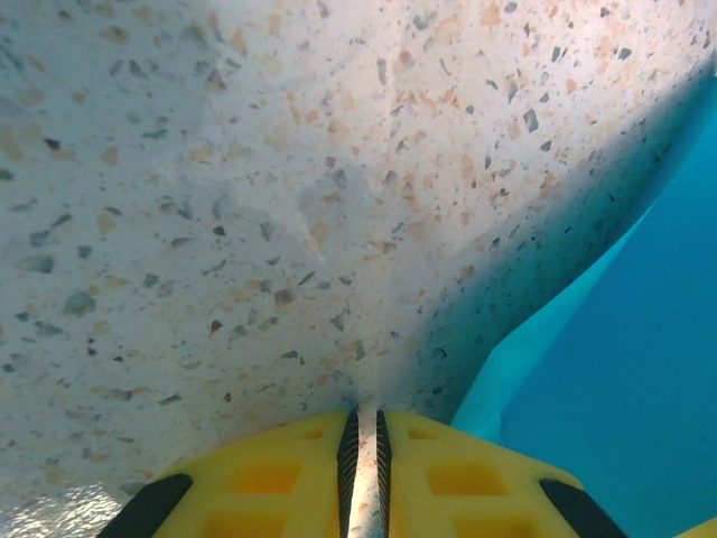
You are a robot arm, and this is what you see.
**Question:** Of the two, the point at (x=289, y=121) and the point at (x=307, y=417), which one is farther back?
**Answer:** the point at (x=307, y=417)

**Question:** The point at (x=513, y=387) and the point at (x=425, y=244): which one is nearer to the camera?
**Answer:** the point at (x=425, y=244)

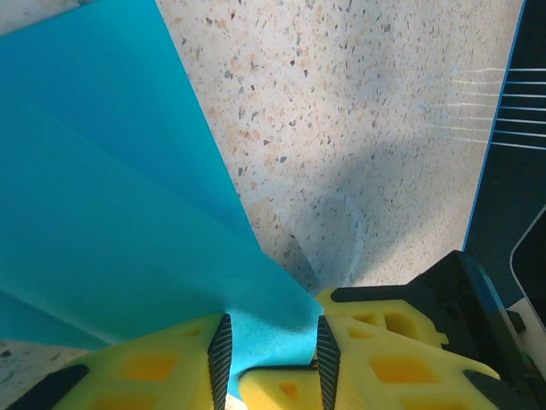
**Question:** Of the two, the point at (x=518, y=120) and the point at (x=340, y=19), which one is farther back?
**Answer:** the point at (x=518, y=120)

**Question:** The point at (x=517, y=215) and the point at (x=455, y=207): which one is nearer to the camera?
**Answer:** the point at (x=455, y=207)

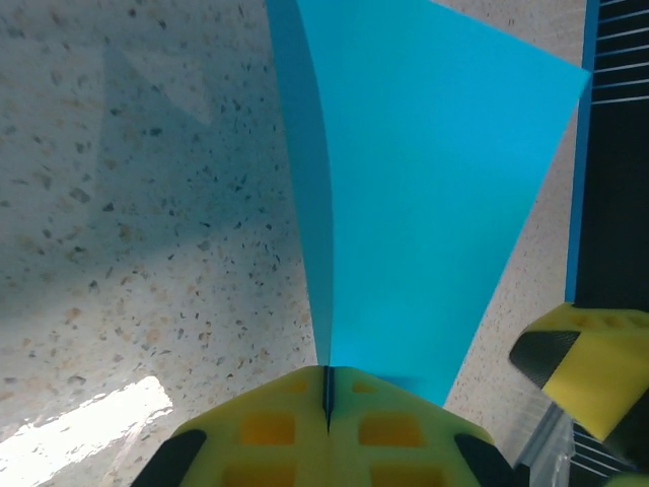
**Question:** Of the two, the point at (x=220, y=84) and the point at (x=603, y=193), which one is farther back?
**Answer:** the point at (x=603, y=193)

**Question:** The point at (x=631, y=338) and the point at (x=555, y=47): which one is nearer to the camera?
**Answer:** the point at (x=631, y=338)

